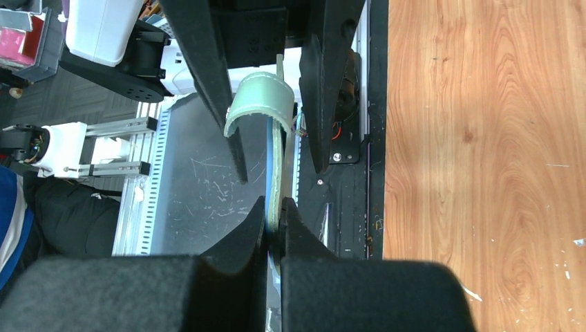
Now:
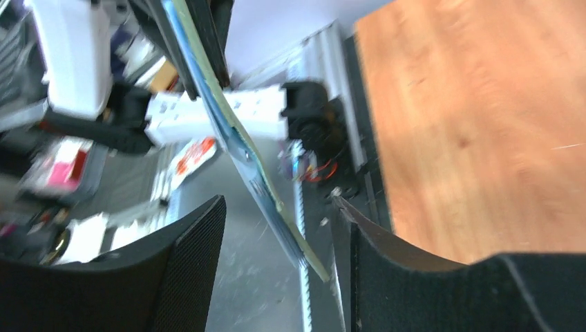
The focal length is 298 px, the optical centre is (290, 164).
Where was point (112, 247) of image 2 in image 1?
[93, 156]
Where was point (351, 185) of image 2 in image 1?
[352, 153]
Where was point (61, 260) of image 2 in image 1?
[40, 163]
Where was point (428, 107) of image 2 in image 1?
[445, 91]
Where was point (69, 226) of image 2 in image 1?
[45, 129]
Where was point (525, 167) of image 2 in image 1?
[515, 175]
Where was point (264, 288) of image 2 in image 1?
hidden
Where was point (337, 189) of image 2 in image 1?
[338, 155]
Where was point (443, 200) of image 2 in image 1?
[435, 187]
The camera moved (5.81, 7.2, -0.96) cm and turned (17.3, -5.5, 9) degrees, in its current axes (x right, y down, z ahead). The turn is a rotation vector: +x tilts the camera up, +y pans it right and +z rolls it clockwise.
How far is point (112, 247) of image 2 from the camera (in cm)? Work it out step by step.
Match in image 1: (93, 156)
Lens distortion: small
Corrected for the turn = (93, 156) rotated by (-17.3, 5.5, -9) degrees = (131, 275)
Disparity in y = 275 - 247 = 28 px
Pixels from centre = 275 - 164 = 111 px
Depth = (focal length · move down - pixels from centre · move ahead) / disparity = (298 · 7.2 - 111 · (-0.96)) / 28 = (2145.6 - (-106.56)) / 28 = 2252.16 / 28 = 80.4 cm
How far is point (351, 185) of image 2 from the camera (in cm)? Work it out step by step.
Match in image 1: (352, 153)
Lens distortion: small
Corrected for the turn = (352, 153) rotated by (-17.3, 5.5, -9) degrees = (390, 233)
Disparity in y = 233 - 185 = 48 px
Pixels from centre = 233 - 164 = 69 px
Depth = (focal length · move down - pixels from centre · move ahead) / disparity = (298 · 7.2 - 69 · (-0.96)) / 48 = (2145.6 - (-66.24)) / 48 = 2211.84 / 48 = 46.1 cm
